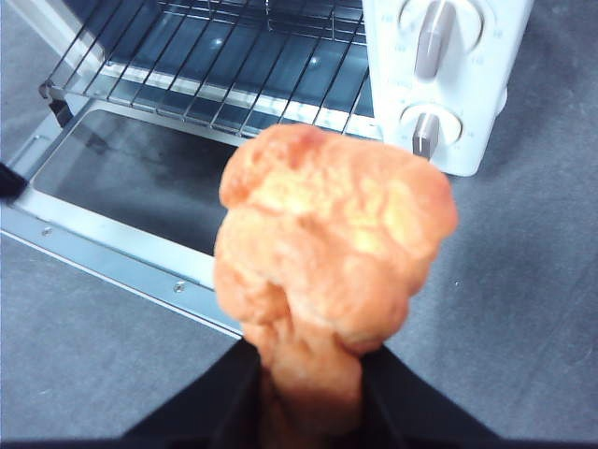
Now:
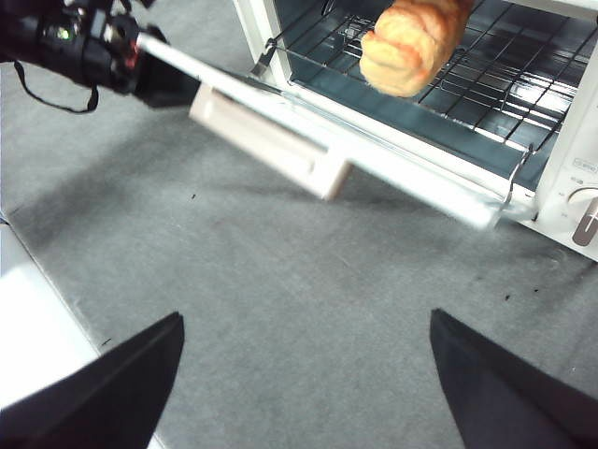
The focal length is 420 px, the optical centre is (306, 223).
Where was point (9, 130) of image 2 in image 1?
out of view
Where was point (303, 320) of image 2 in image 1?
[188, 323]
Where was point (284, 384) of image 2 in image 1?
hidden
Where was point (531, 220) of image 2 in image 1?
hidden
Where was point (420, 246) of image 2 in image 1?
hidden
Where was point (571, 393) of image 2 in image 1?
on the gripper
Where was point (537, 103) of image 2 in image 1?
[361, 22]
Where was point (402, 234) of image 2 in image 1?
hidden
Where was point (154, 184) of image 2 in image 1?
out of view
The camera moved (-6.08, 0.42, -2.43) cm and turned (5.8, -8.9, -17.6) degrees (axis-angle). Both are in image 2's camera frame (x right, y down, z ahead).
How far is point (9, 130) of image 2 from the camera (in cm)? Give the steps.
Same point in image 1: out of view, so can't triangulate
Estimated depth ~ 56.6 cm
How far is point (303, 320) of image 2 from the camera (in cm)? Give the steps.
Same point in image 1: (188, 323)
Lens distortion: small
With the camera's turn undone = (188, 323) rotated by (-5.8, 8.9, 17.6) degrees = (222, 333)
Disparity in x = 222 - 303 = -81 px
Pixels from centre = 222 - 306 = -84 px
Depth = (focal length * move right - pixels from centre * move ahead) / disparity = (420 * (-6.08) - (-84) * (-2.43)) / (-81) = (-2553.6 - 204.12) / (-81) = -2757.72 / (-81) = 34.0 cm
